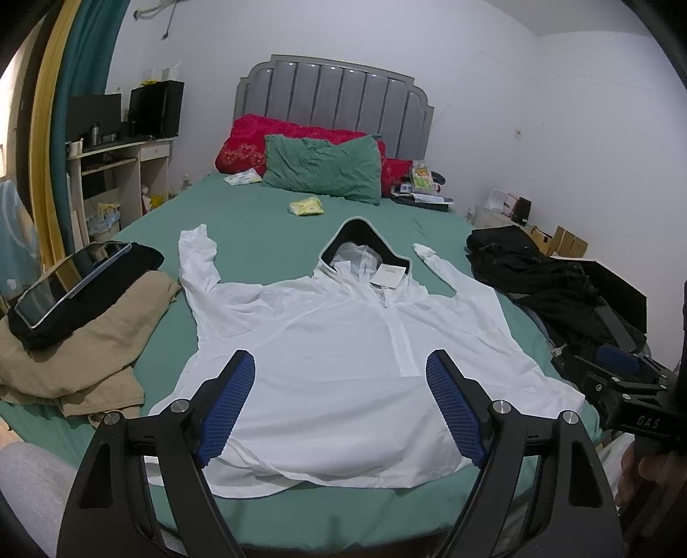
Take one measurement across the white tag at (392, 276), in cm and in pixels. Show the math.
Physical size: about 6.2 cm
Edges: (375, 273), (402, 278)
Size in pixels = sqrt((402 - 375)^2 + (278 - 273)^2) = 27 px
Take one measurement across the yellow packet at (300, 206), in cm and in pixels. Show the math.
Physical size: about 12.0 cm
Edges: (288, 208), (321, 205)
Size in pixels = sqrt((321 - 288)^2 + (208 - 205)^2) = 33 px
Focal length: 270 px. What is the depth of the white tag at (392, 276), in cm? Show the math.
Depth = focal length * physical size / size in pixels = 270 * 6.2 / 27 = 62.0 cm
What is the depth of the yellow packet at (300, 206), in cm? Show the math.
Depth = focal length * physical size / size in pixels = 270 * 12.0 / 33 = 98.2 cm
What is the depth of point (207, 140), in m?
1.621
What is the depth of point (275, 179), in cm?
126.0
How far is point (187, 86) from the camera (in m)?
1.353
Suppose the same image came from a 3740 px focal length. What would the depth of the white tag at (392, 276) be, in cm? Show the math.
Depth = focal length * physical size / size in pixels = 3740 * 6.2 / 27 = 858.8 cm
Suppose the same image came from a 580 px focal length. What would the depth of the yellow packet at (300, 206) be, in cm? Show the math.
Depth = focal length * physical size / size in pixels = 580 * 12.0 / 33 = 210.9 cm
